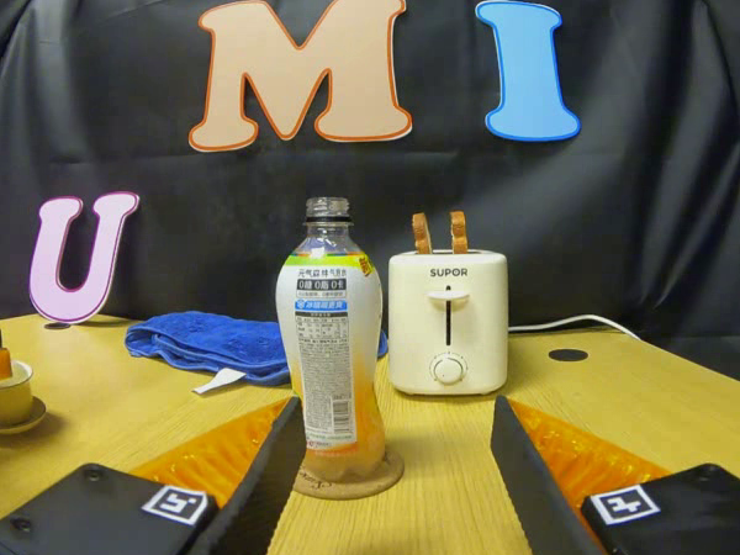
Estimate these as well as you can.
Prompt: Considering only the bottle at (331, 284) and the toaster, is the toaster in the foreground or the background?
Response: The background.

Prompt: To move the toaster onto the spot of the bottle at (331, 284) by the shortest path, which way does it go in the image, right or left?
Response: Left.

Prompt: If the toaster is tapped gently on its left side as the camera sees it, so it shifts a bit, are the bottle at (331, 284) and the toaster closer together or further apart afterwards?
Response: Further apart.

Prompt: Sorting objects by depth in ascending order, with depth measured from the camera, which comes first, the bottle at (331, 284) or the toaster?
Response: The bottle.

